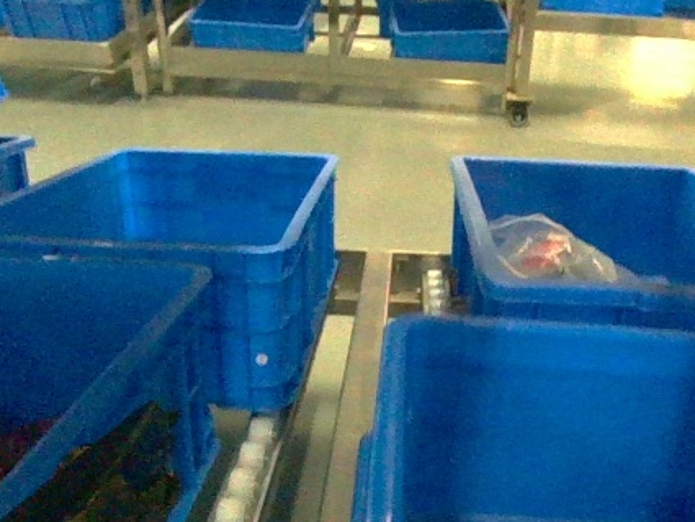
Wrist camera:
Q: How much distance separates the camera from the box at (561, 498) (m)? Answer in a sentence.
A: From the lens, the box at (561, 498) is about 0.463 m away.
Q: am i right that the spot at pixel (123, 153) is further from camera than the plastic bag at (553, 249)
A: Yes
Q: What's the range from the camera to the spot at pixel (43, 200) (m)? Answer in a sentence.
A: Looking through the camera, the spot at pixel (43, 200) is about 0.790 m away.
Q: How much more distant than the spot at pixel (409, 391) is the spot at pixel (277, 321) (m)? Answer in a sentence.
A: How much farther the spot at pixel (277, 321) is than the spot at pixel (409, 391) from the camera: 0.155 m.
Q: Do you think the spot at pixel (38, 521) or the spot at pixel (249, 419) is closer to the camera? Answer in a sentence.
A: When the spot at pixel (38, 521) and the spot at pixel (249, 419) are compared by distance to the camera, the closer is the spot at pixel (38, 521).
Q: the camera and the spot at pixel (280, 375) less than 0.42 m apart?
A: No
